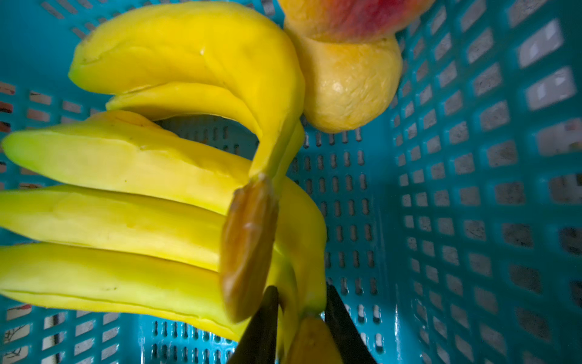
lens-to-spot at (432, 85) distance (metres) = 0.086
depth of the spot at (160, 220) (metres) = 0.099
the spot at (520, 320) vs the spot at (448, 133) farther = spot at (448, 133)
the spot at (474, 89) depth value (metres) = 0.066
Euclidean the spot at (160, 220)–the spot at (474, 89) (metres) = 0.136
